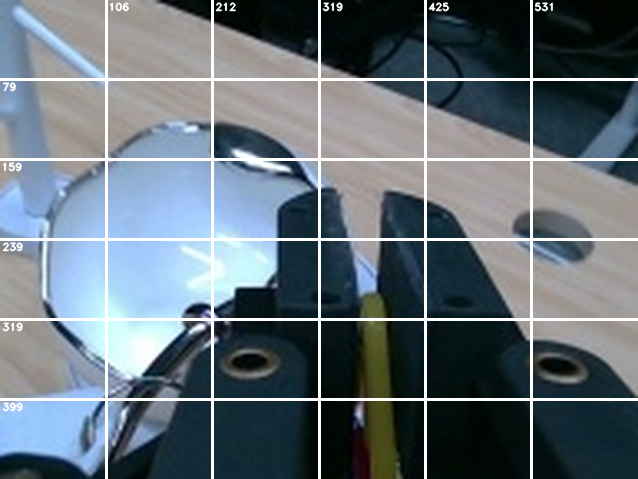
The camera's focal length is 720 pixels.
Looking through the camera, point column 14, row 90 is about 35.8 centimeters away.
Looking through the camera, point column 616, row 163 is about 161.6 centimeters away.
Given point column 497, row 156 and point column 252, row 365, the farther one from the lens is point column 497, row 156.
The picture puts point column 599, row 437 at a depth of 6.1 centimeters.
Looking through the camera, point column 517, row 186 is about 48.3 centimeters away.
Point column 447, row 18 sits 206.5 centimeters from the camera.
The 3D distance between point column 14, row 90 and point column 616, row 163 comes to 150.3 centimeters.
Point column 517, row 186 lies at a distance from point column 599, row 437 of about 43.9 centimeters.
